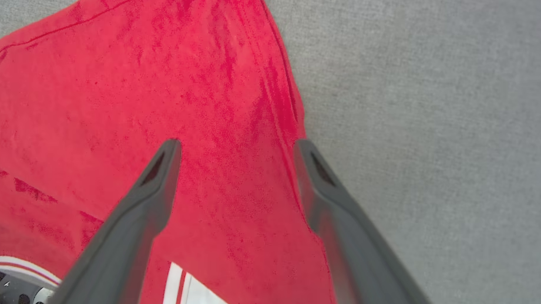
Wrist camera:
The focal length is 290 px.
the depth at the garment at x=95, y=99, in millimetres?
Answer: It's roughly 200 mm from the lens.
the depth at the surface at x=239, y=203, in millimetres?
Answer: It's roughly 212 mm from the lens.
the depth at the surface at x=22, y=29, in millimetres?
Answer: It's roughly 193 mm from the lens.
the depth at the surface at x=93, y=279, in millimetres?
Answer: It's roughly 57 mm from the lens.
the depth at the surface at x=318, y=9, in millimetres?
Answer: It's roughly 202 mm from the lens.
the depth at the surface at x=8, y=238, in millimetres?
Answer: It's roughly 223 mm from the lens.
